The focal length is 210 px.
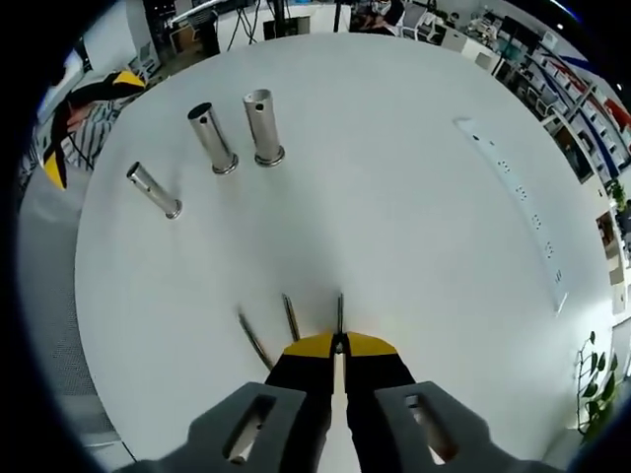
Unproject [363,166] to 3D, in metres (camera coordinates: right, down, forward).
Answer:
(0.029, -0.063, 0.167)

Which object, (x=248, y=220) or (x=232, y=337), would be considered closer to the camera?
(x=232, y=337)

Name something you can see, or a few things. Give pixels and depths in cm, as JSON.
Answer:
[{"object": "cotter pin", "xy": [340, 313], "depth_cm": 12.6}]

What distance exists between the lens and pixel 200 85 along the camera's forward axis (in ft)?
0.729

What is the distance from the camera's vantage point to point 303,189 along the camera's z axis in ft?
0.509

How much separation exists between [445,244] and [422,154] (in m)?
0.094

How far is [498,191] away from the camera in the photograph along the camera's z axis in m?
0.174

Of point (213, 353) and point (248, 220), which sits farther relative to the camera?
point (248, 220)

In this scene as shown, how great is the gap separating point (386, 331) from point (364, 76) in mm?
319

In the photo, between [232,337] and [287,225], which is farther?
[287,225]

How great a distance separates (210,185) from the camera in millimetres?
153

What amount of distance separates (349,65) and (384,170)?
0.235 meters

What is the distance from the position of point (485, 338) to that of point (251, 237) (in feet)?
0.662

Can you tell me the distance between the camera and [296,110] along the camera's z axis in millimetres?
190

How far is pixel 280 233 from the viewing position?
142 mm

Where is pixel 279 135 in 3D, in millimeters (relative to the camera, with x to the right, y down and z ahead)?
(-46, -99, 175)

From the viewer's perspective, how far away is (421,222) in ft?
0.498

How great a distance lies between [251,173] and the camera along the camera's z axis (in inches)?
6.23
